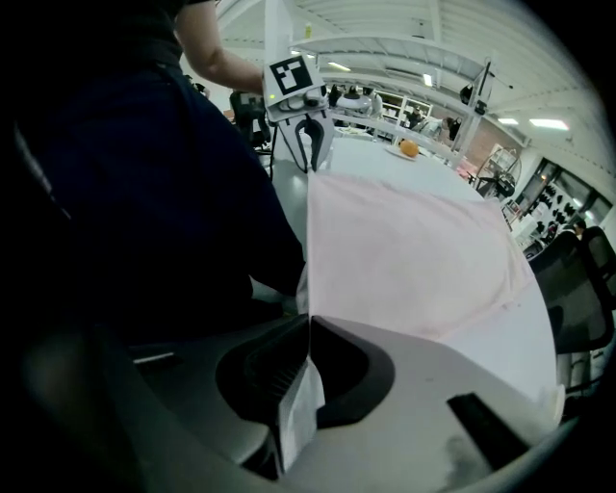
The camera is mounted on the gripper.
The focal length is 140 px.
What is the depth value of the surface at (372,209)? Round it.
Roughly 22 centimetres.
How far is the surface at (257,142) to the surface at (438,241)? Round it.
Roughly 214 centimetres.
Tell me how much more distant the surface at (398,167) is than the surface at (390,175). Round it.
Roughly 5 centimetres.
